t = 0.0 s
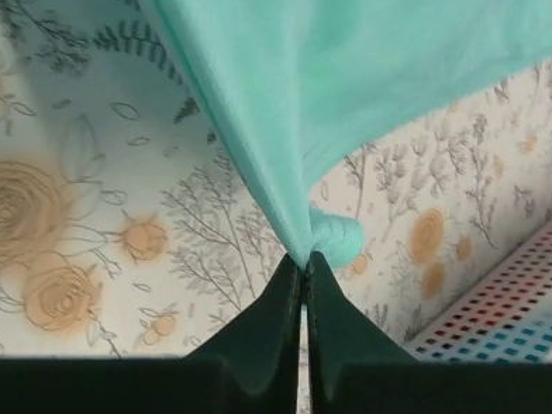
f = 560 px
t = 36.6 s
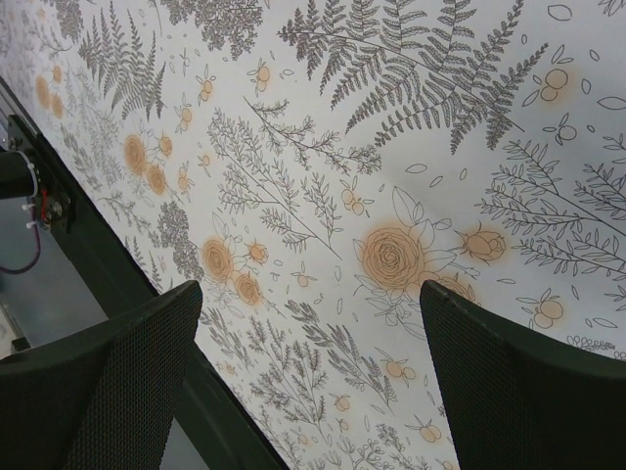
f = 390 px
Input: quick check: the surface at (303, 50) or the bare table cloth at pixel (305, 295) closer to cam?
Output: the surface at (303, 50)
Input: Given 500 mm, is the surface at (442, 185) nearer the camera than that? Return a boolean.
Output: true
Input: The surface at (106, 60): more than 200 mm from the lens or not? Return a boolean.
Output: true
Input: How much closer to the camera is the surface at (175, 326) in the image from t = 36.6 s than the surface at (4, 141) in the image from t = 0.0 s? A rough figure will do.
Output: 73 mm
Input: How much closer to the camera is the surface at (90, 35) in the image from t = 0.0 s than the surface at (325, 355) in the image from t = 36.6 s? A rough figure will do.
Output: 92 mm
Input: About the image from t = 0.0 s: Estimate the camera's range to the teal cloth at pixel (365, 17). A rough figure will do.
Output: 267 mm
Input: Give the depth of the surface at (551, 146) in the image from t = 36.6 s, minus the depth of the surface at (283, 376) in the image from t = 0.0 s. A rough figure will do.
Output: 106 mm
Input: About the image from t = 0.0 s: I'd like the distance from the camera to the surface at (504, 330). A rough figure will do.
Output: 350 mm
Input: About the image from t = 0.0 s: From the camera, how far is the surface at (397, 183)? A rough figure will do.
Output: 339 mm
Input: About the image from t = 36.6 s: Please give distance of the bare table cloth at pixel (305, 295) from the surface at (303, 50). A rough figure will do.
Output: 169 mm
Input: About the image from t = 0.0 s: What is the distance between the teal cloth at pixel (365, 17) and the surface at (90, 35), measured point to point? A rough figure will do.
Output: 133 mm
